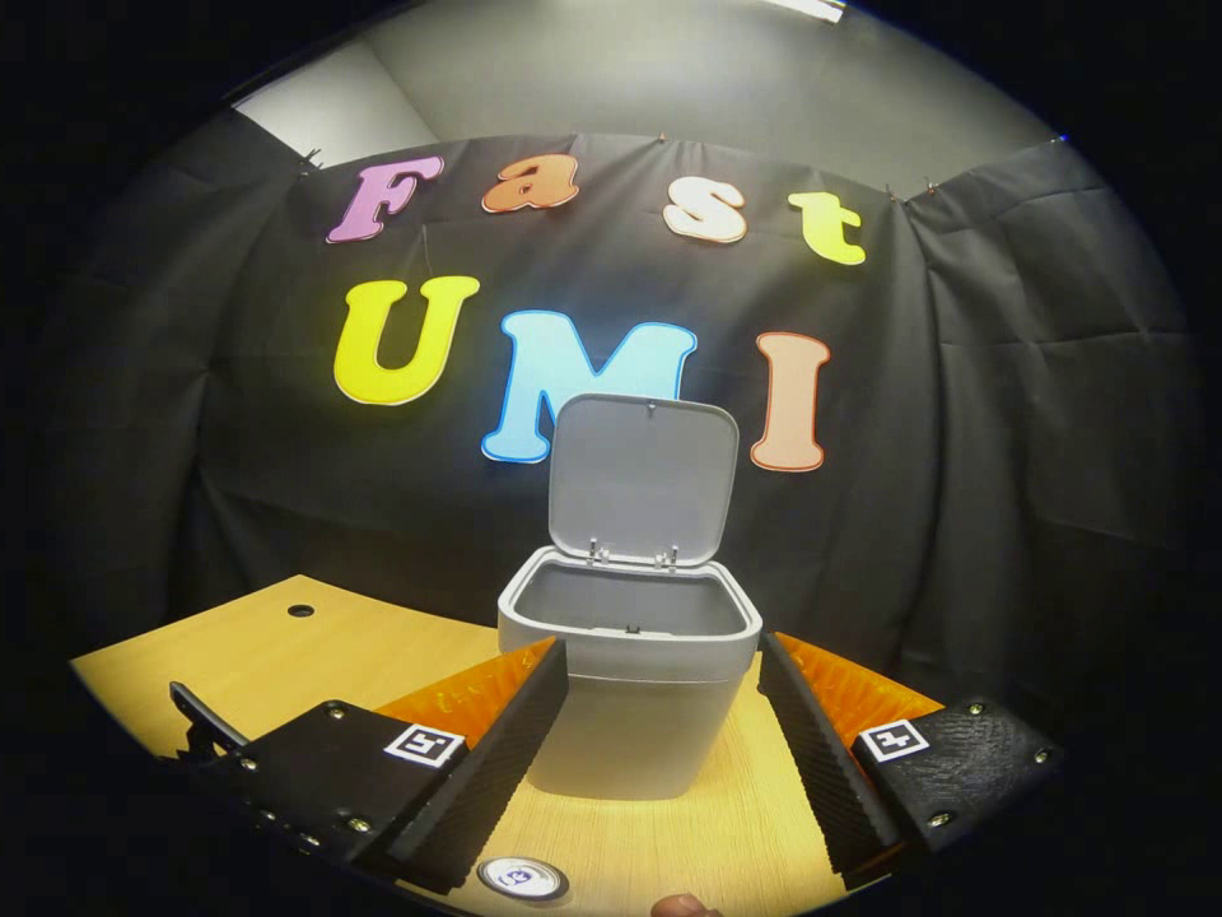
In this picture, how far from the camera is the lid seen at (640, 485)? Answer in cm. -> 42.3 cm.
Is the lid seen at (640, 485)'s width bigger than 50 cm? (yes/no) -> No.
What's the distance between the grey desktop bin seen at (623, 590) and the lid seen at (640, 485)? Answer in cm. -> 13.7 cm.
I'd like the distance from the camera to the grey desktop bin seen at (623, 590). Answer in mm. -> 434 mm.
